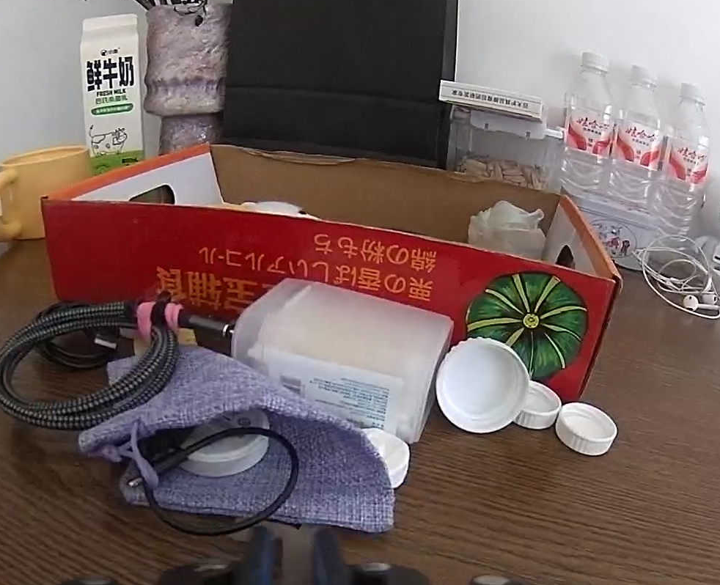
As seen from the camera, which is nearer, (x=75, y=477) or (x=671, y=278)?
(x=75, y=477)

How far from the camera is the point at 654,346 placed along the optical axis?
36.1cm

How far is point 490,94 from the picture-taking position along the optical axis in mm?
485

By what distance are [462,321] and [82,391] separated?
7.30 inches

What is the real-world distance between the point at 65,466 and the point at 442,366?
0.162m

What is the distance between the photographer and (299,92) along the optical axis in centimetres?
59.8

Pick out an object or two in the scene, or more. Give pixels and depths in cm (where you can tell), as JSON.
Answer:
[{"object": "red cardboard box", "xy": [290, 272], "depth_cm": 27.6}, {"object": "coiled braided cable", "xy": [70, 367]}, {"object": "purple cloth pouch", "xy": [312, 477], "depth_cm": 17.7}, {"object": "clear plastic jar", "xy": [342, 352]}]

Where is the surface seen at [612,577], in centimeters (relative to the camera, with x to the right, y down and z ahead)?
(9.6, 9.6, 16.4)

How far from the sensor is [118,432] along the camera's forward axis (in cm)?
16.7

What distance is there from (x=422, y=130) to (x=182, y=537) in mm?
501

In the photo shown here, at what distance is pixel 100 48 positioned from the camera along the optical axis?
0.567 meters

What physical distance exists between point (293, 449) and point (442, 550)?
0.063 meters

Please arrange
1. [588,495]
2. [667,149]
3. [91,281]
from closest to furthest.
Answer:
1. [588,495]
2. [91,281]
3. [667,149]

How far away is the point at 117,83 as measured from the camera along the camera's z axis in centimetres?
59.2

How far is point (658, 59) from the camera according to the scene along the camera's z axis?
22.13 inches

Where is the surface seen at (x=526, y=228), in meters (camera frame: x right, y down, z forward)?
(0.125, -0.052, 0.398)

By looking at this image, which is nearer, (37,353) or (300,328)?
(300,328)

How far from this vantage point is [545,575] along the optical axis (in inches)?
6.40
